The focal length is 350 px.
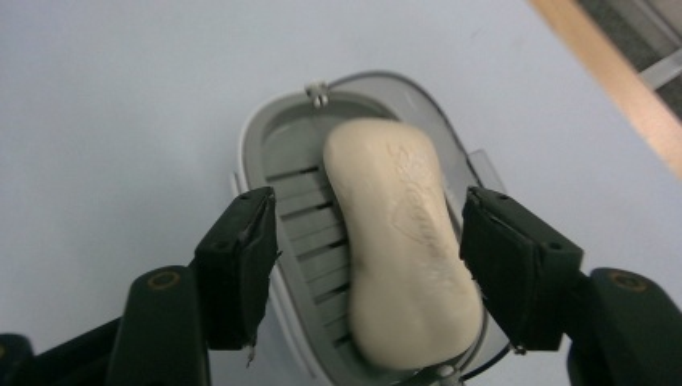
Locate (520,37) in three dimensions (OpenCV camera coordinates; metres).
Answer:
(0.121, -0.104, 0.233)

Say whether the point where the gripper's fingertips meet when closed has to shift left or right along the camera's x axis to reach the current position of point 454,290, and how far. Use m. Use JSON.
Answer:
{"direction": "right", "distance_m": 0.033}

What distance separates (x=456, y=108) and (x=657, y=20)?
1.292 meters

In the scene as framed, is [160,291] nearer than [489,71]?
Yes

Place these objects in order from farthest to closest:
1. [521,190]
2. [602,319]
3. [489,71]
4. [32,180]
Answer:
[489,71] > [521,190] > [32,180] > [602,319]

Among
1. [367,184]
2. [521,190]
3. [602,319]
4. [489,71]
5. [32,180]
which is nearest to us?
[602,319]

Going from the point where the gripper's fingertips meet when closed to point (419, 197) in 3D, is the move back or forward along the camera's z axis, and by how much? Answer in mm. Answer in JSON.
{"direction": "forward", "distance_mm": 31}

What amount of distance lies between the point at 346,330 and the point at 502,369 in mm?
92

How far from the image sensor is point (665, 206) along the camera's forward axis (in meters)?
0.210

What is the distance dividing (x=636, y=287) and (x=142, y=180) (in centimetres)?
19.0

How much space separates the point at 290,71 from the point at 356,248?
116 millimetres

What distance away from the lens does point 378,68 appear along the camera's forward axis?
21.2cm

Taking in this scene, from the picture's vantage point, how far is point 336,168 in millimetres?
147

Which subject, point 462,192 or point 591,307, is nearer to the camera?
point 591,307

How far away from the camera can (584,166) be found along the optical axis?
0.212m

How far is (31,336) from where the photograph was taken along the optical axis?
0.494ft

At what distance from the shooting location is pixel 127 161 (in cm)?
17.6

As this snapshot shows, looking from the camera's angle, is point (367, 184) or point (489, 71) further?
point (489, 71)

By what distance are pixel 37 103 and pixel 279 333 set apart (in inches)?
6.63

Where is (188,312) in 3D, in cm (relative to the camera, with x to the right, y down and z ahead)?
(-2.4, 1.9, 5.6)

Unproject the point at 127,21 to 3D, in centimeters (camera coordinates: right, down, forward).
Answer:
(-12.0, -9.7, 19.6)

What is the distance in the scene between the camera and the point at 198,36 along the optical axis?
200 mm

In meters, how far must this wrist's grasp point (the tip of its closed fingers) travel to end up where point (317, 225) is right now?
0.039

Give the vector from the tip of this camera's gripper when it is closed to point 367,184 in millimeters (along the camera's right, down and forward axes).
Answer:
(2, -10, 31)

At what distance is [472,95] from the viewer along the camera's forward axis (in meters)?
0.215

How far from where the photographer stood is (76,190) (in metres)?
0.169
